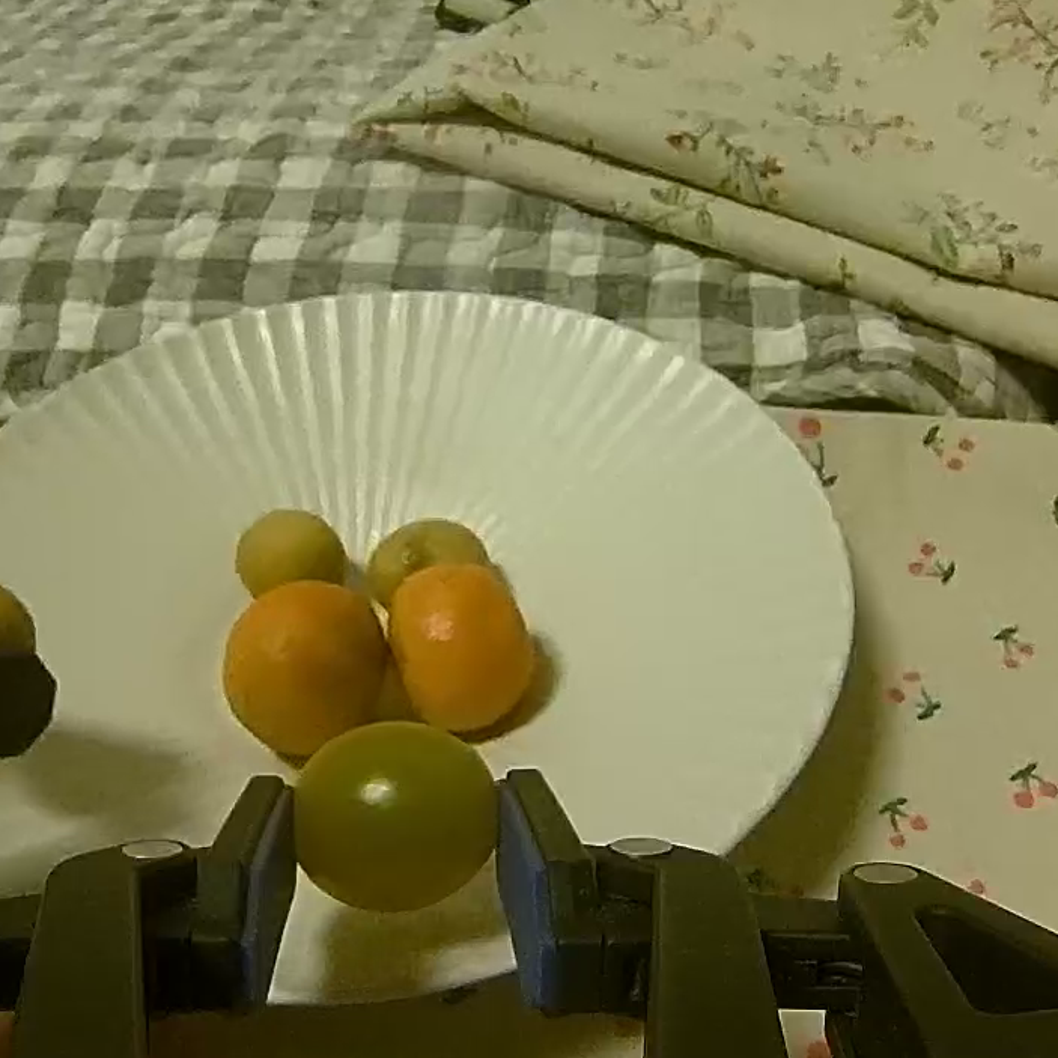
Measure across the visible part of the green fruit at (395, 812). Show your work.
Physical span ≈ 2.4 cm
Edge pixels: (395, 723), (395, 911)
Span in the image = 911 − 723 = 188 px
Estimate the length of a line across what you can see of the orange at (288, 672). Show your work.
Physical span ≈ 3.5 cm
Edge pixels: (231, 707), (378, 619)
Span in the image = √((378 − 231)² + (707 − 619)²) = 171 px
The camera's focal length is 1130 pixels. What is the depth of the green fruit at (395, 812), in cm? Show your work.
Distance from the camera = focal length × physical span / span in the image = 1130 × 2.4 / 188 = 14.4 cm
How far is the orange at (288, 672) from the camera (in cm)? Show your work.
Distance from the camera = focal length × physical span / span in the image = 1130 × 3.5 / 171 = 23.1 cm
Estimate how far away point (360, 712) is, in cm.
22.7
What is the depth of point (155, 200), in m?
0.358
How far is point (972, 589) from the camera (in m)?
0.248
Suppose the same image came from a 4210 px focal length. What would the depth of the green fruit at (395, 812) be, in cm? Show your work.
Distance from the camera = focal length × physical span / span in the image = 4210 × 2.4 / 188 = 53.7 cm
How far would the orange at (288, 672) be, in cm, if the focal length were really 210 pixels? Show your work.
Distance from the camera = focal length × physical span / span in the image = 210 × 3.5 / 171 = 4.3 cm
